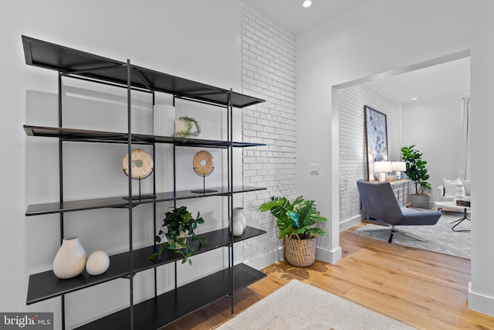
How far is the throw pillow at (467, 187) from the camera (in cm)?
502.0
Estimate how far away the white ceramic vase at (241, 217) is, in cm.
214.1
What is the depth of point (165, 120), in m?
1.722
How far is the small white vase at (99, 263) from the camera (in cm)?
132.9
